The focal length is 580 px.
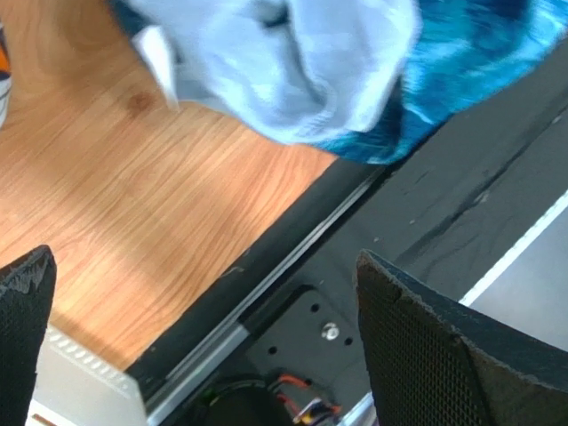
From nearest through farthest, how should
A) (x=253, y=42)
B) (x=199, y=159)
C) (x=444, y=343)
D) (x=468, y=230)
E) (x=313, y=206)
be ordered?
(x=444, y=343)
(x=253, y=42)
(x=199, y=159)
(x=313, y=206)
(x=468, y=230)

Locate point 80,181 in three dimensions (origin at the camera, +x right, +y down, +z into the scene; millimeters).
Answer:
(-118, -18, 321)

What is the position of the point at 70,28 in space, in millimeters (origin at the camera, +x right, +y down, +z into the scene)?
(-115, -100, 295)

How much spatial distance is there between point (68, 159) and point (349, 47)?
0.548 ft

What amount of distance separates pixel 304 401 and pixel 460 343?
344 millimetres

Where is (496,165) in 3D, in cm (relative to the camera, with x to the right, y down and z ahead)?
(14.8, -3.4, 43.0)

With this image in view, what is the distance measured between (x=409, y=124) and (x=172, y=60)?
5.62 inches

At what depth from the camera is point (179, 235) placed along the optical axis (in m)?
0.355

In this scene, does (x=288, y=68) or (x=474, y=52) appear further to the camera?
(x=474, y=52)

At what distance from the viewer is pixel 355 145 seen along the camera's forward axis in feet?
1.035

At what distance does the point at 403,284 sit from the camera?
0.396ft

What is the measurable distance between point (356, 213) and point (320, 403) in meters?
0.140

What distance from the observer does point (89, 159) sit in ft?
1.047

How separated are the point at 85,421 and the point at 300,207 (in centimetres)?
18.6

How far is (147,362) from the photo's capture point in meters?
0.374

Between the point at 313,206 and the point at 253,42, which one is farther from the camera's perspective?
the point at 313,206

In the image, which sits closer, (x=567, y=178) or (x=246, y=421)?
(x=246, y=421)

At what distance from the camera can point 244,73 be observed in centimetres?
25.0

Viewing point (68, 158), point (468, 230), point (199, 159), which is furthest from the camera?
point (468, 230)

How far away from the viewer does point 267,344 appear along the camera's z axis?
0.392 m

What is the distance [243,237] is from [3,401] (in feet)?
0.886

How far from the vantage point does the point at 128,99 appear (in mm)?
318

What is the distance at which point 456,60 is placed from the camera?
0.336 metres
